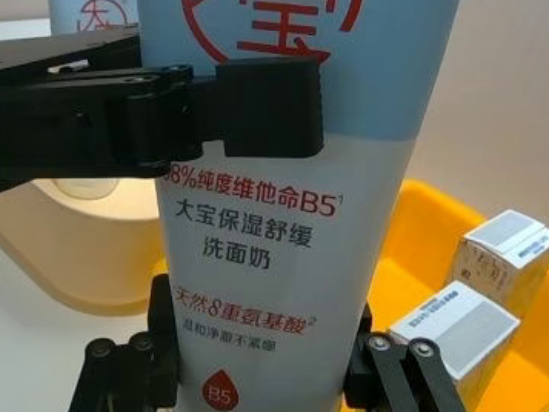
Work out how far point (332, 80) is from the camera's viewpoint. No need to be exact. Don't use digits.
eleven centimetres

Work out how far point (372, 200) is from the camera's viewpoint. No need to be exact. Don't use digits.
thirteen centimetres

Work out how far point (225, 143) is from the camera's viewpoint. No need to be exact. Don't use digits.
twelve centimetres

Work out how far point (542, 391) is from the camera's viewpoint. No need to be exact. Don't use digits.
forty centimetres

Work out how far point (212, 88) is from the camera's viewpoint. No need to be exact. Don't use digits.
eleven centimetres

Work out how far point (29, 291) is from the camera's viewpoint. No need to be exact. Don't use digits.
thirty-seven centimetres

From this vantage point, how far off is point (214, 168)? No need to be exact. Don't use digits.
thirteen centimetres

